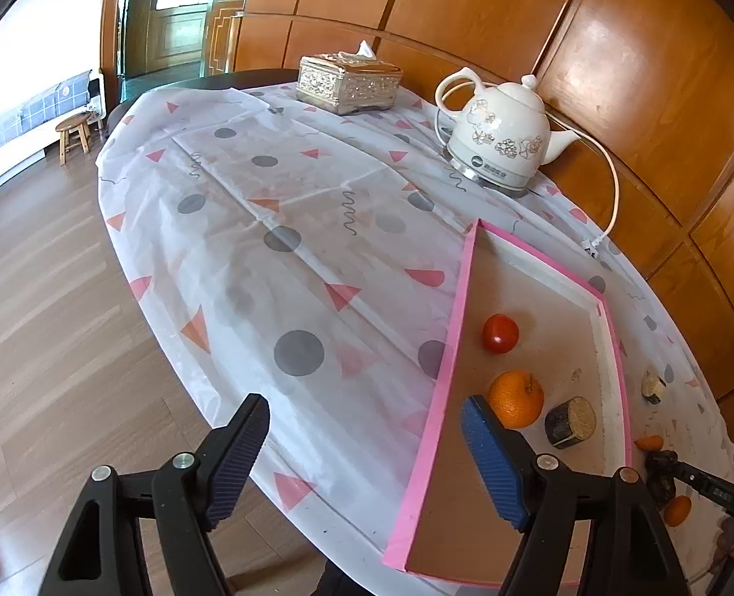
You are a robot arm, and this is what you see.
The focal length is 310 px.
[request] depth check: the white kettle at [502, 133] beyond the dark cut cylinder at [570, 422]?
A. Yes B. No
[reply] A
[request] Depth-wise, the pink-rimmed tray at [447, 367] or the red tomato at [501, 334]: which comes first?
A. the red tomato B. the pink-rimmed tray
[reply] B
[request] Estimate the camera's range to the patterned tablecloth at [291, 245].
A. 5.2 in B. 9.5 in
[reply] B
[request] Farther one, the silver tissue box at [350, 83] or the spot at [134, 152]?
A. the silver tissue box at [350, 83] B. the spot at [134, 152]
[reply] A
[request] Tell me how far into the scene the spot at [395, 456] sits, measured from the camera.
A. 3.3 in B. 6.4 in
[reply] B
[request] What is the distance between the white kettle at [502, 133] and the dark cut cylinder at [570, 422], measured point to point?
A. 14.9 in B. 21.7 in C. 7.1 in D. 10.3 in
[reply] A
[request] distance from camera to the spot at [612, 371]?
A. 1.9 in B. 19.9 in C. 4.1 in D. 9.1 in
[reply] D
